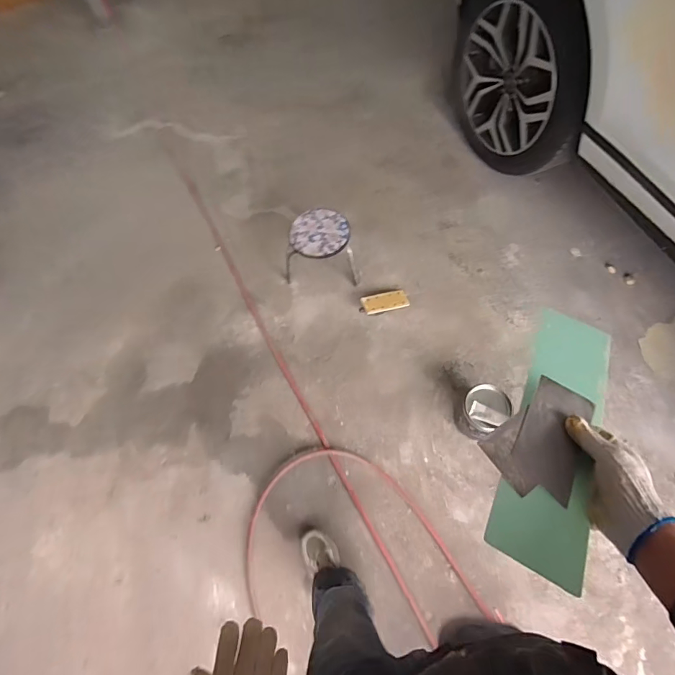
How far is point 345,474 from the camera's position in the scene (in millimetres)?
1353

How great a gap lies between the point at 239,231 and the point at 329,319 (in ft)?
2.048

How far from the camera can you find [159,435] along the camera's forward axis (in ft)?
4.715

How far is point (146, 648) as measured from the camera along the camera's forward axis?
3.912ft

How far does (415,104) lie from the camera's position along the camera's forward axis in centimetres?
220.4

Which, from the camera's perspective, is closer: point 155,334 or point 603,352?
point 603,352

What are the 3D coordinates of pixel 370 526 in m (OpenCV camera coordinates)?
(0.105, 0.593, 1.277)

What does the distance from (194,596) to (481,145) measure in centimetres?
210.6

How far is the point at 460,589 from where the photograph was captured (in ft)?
3.975

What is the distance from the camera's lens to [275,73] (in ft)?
8.031

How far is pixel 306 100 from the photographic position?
2.331 m

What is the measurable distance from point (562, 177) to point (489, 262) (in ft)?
1.737

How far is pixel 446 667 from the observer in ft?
1.368

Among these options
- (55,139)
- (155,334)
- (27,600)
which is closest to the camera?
(27,600)

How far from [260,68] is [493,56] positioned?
1.467 metres

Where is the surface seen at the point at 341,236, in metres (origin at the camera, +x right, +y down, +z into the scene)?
(0.015, -0.374, 1.505)

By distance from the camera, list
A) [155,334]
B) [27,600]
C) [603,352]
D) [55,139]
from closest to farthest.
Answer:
[603,352] < [27,600] < [155,334] < [55,139]

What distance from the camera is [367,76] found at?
2287 mm

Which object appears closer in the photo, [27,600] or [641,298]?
[27,600]

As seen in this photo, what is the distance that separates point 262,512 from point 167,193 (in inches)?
59.68

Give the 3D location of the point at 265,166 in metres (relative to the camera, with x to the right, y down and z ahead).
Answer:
(-0.352, -0.833, 1.984)

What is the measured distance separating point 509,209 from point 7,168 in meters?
2.452

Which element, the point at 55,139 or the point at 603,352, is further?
the point at 55,139
